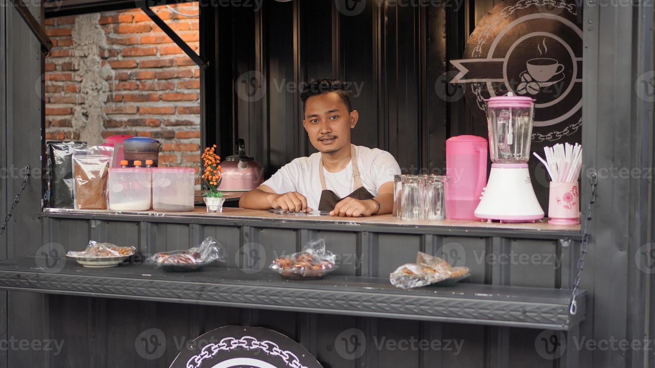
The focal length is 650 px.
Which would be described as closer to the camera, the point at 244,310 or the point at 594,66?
the point at 594,66

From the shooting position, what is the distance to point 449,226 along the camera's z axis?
2.21m

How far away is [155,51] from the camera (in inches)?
205

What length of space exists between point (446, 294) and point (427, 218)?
0.48m

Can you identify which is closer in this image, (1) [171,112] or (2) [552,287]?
(2) [552,287]

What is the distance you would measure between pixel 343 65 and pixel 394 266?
7.09ft

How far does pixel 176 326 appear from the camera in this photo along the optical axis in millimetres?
2631

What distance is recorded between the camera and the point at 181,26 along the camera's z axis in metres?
5.05

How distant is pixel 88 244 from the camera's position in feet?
8.88

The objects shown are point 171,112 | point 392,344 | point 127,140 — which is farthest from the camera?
point 171,112

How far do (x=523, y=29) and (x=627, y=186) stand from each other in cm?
198

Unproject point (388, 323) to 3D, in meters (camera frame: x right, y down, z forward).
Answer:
(0.22, 0.50, 2.32)

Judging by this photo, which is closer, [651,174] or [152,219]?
[651,174]

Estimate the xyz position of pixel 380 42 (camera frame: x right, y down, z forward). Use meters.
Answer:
(0.33, -0.88, 4.06)

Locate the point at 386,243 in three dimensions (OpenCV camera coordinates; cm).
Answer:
(21, 21, 231)

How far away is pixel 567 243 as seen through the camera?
208 cm

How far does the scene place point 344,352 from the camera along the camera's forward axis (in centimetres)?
238

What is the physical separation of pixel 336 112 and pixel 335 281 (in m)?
1.44

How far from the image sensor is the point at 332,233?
2373 mm

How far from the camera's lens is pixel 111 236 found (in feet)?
9.00

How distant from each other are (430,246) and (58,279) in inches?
55.0

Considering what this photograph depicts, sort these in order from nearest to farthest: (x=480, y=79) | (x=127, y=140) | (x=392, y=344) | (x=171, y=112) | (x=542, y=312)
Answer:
(x=542, y=312) → (x=392, y=344) → (x=127, y=140) → (x=480, y=79) → (x=171, y=112)

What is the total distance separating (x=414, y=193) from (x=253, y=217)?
0.62 meters
